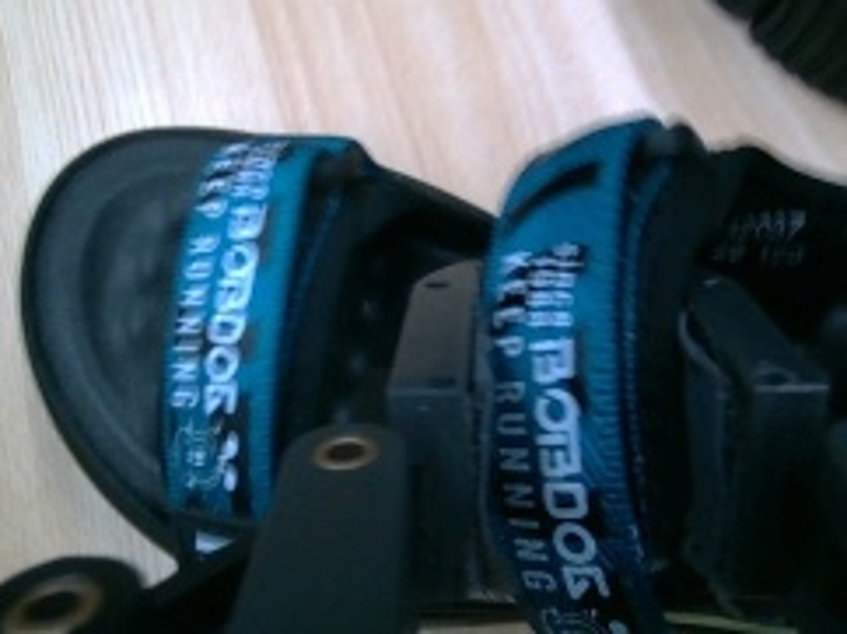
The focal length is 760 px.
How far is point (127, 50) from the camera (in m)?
0.189
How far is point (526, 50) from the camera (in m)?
0.190
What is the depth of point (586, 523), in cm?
7.5
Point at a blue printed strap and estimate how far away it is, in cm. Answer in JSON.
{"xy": [211, 453], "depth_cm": 9.4}
